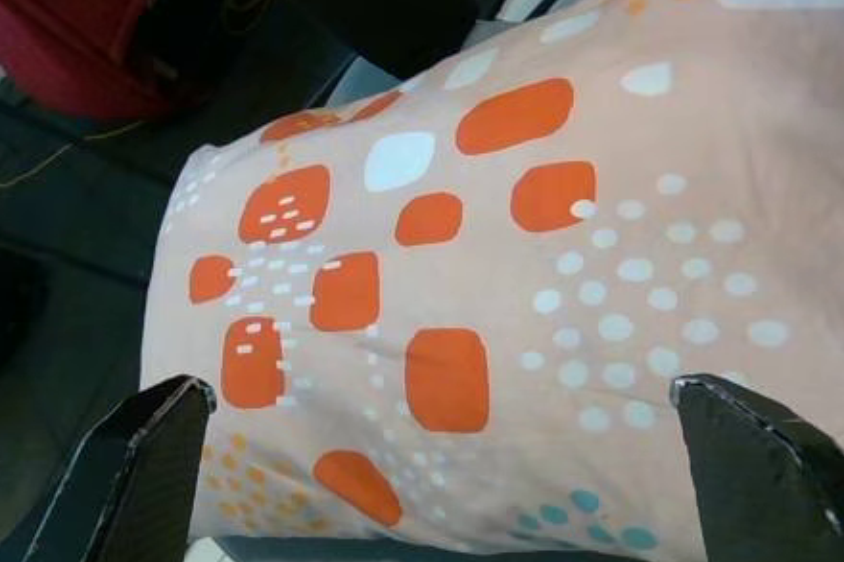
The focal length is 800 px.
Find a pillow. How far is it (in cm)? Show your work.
Location: (442, 288)
Edge pixels: (569, 10), (569, 547)
Span in the image = 547 − 10 = 537 px
Physical span ≈ 35.5 cm
Distance = focal length × physical span ÷ span in the image = 800 × 35.5 ÷ 537 = 52.9 cm
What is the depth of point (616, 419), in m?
0.41
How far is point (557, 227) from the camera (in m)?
0.45
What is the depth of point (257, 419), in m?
0.58
